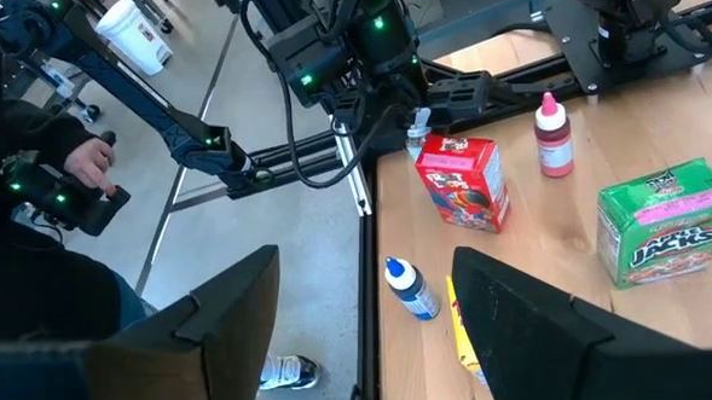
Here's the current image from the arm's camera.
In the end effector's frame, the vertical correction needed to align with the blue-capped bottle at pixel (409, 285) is 16.1cm down.
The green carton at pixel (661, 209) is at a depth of 28.0cm.
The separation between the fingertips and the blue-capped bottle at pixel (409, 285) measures 29.1cm.
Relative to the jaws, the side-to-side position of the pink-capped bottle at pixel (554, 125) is 21.9cm to the right.
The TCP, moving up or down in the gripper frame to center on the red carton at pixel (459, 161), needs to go 4.9cm down.
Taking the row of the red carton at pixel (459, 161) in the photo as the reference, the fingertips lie below it.
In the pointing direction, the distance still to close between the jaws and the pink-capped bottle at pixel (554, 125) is 31.1cm.
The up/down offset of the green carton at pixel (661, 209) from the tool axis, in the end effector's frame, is 5.2cm down.
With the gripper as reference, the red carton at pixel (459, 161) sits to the right.
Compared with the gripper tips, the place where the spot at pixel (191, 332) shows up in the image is lower.
